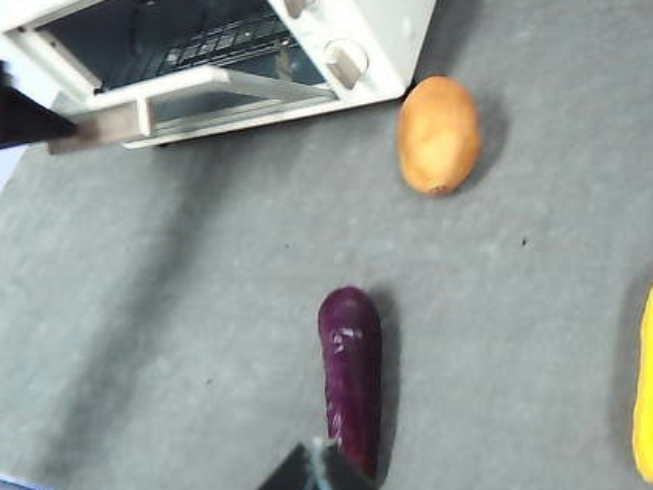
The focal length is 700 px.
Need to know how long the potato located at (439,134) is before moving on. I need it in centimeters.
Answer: About 8.9 cm, I think.
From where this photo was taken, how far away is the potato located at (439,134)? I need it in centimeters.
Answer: Close to 50.2 cm.
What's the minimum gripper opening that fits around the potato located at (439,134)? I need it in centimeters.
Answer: It's about 6.2 cm across.
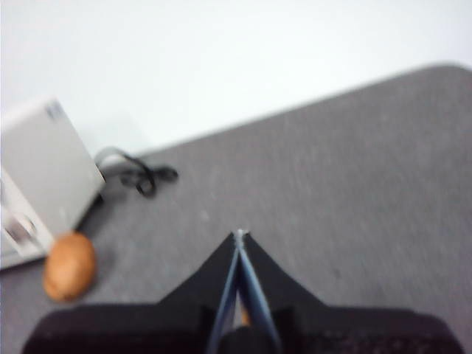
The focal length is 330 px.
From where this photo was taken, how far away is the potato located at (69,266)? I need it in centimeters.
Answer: Close to 40.1 cm.
